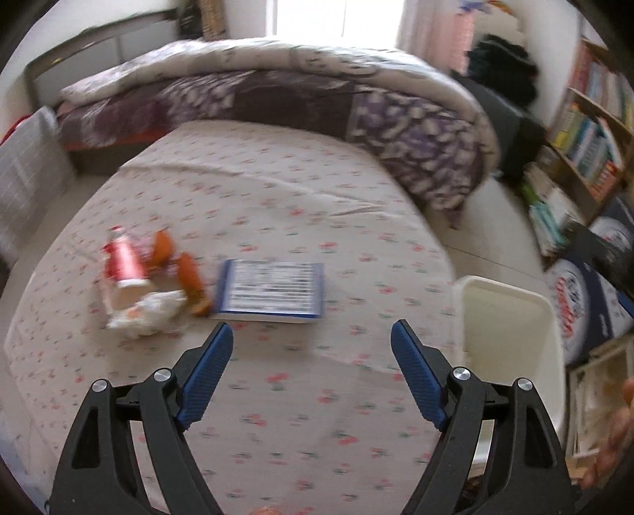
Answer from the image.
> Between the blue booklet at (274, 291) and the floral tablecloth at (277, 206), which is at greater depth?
The floral tablecloth.
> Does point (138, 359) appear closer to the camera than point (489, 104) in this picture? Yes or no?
Yes.
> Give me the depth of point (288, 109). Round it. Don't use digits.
Forty-one centimetres.
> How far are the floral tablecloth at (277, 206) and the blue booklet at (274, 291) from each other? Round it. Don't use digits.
Twelve centimetres.
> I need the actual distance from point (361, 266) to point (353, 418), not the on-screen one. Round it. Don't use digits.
Fifteen centimetres.
